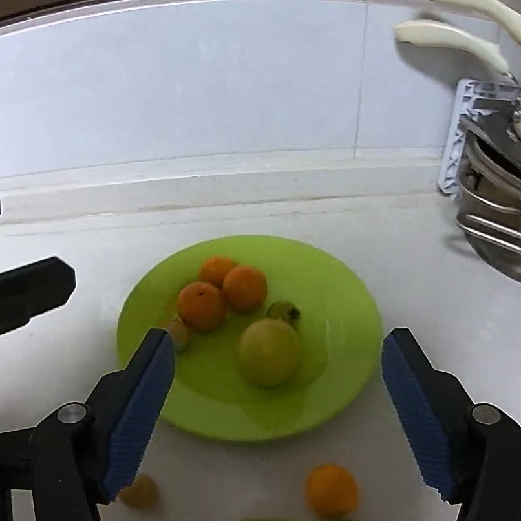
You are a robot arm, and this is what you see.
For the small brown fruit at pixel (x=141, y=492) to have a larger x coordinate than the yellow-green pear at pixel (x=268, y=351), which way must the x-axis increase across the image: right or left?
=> left
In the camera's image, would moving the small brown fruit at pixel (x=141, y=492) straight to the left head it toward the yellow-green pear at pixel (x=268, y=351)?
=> no
